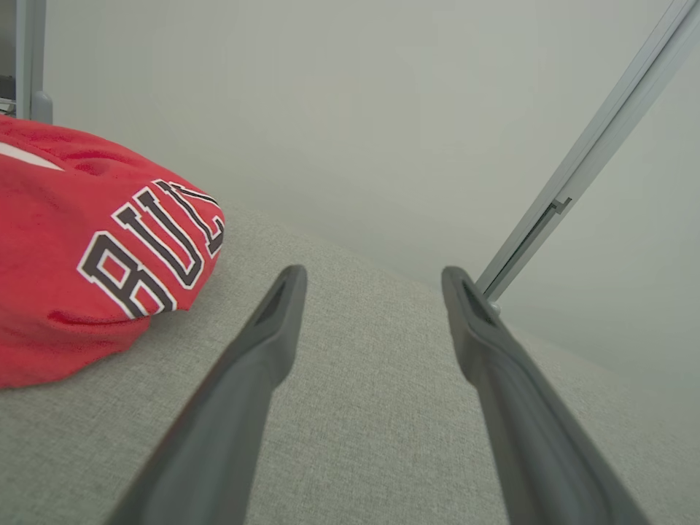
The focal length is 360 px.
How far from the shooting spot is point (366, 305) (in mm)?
348

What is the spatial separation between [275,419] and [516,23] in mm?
617

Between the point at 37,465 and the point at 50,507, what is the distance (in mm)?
21

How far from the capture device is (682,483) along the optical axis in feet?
0.997

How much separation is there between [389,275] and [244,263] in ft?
0.535

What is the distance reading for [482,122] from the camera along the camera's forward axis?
57.8cm

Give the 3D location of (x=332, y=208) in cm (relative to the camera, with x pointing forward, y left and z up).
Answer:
(70.6, 3.3, 10.4)

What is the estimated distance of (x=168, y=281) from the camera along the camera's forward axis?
215 millimetres

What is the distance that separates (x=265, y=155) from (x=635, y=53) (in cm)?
64.1

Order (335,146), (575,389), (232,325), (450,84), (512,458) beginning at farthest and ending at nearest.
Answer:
(335,146)
(450,84)
(575,389)
(232,325)
(512,458)

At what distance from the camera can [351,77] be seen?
1.934 ft

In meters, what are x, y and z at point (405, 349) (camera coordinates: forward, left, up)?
(0.314, -0.049, -0.078)

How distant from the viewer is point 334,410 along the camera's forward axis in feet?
0.789

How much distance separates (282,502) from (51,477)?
106 mm

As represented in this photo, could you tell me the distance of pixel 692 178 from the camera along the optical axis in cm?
54.2

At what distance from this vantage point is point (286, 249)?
0.383 metres

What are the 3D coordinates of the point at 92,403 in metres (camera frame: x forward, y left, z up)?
(0.196, 0.135, -0.074)

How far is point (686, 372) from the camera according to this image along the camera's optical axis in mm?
708

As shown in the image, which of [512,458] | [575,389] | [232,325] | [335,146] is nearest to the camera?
[512,458]

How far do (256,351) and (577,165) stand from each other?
2.226ft

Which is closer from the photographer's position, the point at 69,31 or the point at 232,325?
the point at 232,325

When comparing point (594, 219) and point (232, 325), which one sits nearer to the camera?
point (232, 325)

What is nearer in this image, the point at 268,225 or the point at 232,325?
the point at 232,325
